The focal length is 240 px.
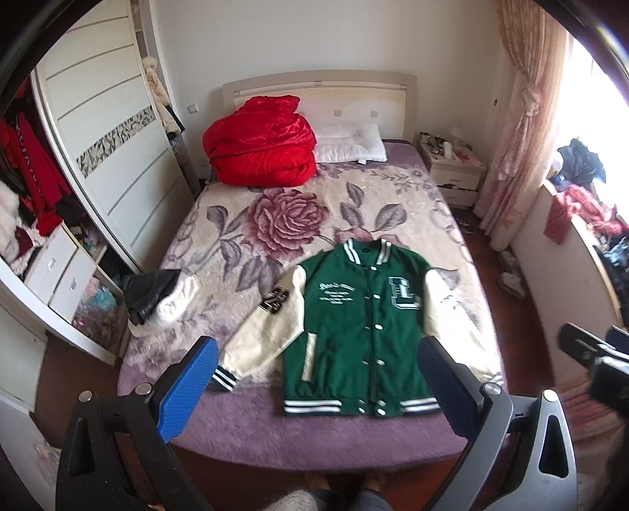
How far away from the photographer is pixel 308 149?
1.27 meters

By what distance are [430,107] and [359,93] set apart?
0.58 metres

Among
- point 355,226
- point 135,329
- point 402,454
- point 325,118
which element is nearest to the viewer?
point 402,454

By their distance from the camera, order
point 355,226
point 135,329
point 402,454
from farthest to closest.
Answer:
point 355,226, point 135,329, point 402,454

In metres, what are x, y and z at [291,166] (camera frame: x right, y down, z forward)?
(-0.134, -0.542, 1.206)

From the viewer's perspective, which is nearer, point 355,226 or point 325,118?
point 355,226

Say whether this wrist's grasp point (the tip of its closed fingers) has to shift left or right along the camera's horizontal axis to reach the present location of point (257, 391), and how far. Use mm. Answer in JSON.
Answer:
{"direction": "left", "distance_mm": 176}

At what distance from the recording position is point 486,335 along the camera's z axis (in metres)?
0.69

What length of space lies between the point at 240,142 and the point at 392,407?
1.34 m

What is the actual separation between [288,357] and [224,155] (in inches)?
42.48

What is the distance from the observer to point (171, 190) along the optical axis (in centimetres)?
168.6

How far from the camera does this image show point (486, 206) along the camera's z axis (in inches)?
60.21

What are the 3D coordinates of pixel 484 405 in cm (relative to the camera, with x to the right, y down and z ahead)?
(6.1, 5.0, 6.0)

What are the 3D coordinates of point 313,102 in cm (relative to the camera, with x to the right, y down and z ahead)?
(-2.2, -118.3, 143.7)

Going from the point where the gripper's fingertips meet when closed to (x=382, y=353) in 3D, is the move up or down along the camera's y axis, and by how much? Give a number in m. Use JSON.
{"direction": "down", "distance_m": 0.227}

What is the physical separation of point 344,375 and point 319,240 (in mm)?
596

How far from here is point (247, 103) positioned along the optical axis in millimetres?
1255

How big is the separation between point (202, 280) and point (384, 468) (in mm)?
970

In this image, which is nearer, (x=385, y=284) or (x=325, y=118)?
(x=385, y=284)

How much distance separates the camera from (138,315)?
25.65 inches

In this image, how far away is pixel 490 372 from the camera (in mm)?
577

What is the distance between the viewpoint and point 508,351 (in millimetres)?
1015

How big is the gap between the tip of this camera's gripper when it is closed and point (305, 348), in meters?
0.62

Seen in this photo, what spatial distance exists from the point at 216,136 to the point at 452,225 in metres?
1.37

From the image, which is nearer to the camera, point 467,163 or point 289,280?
point 289,280

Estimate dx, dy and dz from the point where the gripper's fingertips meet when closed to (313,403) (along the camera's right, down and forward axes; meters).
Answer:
(-0.008, 0.346, 0.464)

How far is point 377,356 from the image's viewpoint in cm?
67.6
